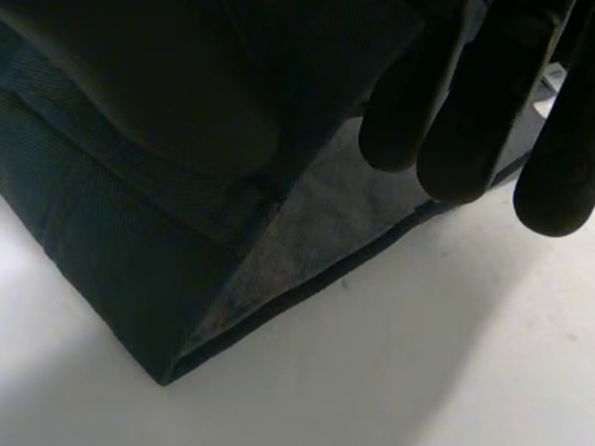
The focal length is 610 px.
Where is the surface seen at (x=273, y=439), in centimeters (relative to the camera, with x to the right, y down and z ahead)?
(-0.5, 4.8, 13.5)

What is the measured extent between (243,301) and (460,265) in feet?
0.230

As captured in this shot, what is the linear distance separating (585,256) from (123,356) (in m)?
0.153

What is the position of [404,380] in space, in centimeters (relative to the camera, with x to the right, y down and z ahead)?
(2.7, 4.0, 15.2)

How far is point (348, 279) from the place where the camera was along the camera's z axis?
6.59 inches

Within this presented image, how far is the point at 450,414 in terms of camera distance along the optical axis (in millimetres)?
149

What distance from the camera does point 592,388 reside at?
166 mm

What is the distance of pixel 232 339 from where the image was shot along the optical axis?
0.471 ft

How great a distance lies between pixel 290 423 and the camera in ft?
0.452

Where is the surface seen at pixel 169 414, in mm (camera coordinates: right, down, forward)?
(-27, 41, 133)

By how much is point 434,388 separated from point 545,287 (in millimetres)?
59

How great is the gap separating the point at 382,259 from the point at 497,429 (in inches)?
2.20

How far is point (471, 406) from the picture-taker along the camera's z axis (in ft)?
0.500

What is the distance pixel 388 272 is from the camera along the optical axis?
17.3cm

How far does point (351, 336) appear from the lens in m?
0.156

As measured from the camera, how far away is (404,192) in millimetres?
191
